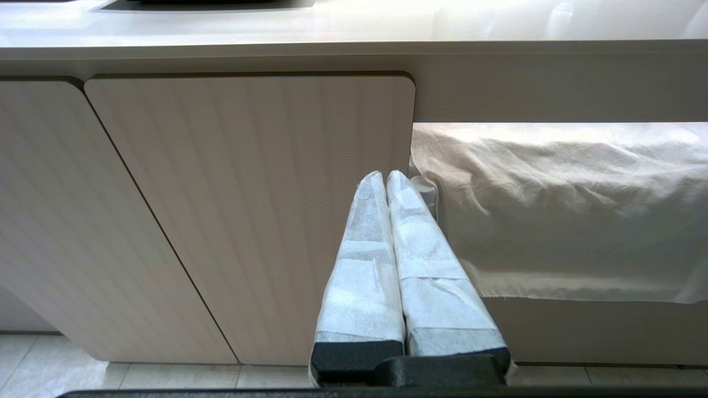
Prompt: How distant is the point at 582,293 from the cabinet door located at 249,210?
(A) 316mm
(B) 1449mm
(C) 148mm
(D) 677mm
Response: (D)

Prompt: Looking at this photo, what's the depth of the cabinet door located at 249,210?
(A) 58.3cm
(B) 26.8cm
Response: (A)

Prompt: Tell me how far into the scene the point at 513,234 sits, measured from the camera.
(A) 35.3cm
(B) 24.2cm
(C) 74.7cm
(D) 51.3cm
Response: (C)

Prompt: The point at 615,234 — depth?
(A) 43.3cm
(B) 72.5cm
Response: (B)

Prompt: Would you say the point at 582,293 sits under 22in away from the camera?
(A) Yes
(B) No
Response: (B)

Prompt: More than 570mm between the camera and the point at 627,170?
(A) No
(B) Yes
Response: (B)

